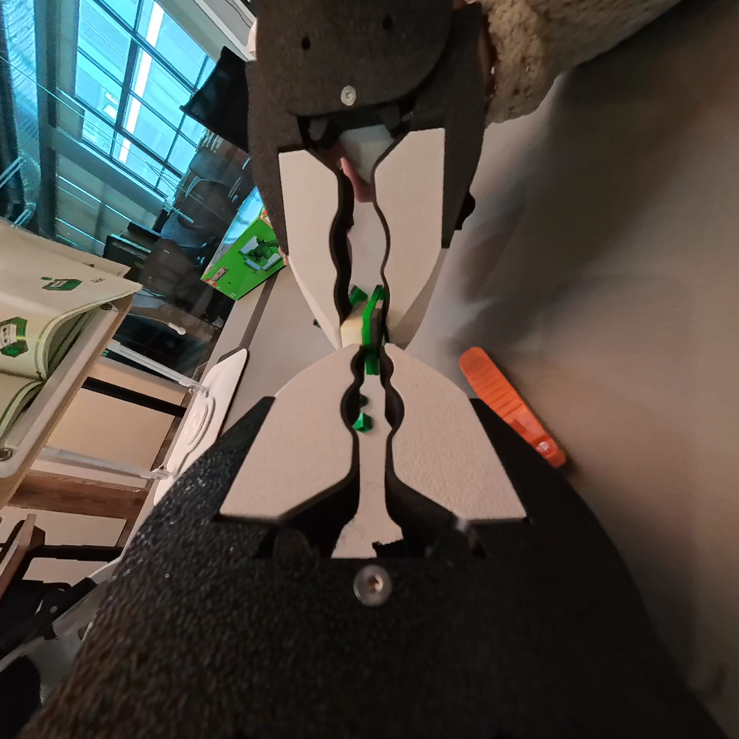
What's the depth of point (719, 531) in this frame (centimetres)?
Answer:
about 8.7 centimeters
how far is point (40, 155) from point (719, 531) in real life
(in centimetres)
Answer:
about 718.3 centimeters
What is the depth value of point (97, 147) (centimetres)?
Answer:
about 468.1 centimeters
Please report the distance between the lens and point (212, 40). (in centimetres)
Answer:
about 320.7 centimeters
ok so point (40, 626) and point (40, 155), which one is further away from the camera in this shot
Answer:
point (40, 155)
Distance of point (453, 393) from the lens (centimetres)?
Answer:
about 9.8 centimeters
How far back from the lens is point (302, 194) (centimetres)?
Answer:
about 13.2 centimeters
